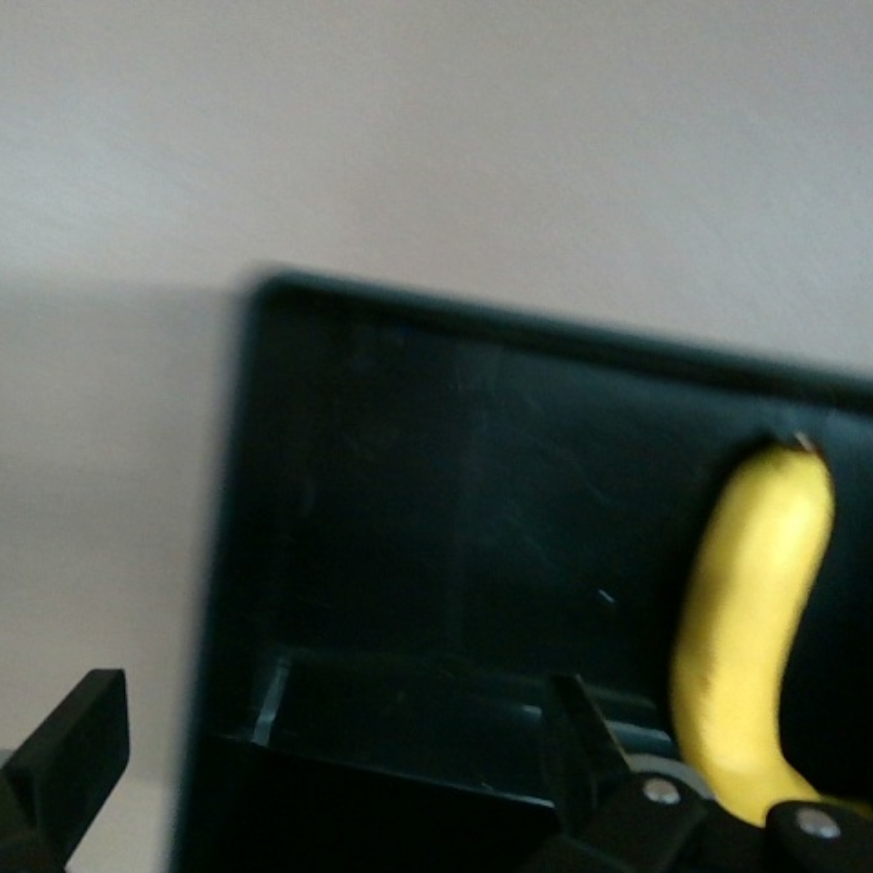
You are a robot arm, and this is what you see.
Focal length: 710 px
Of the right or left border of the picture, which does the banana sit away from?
left

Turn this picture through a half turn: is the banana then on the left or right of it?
left

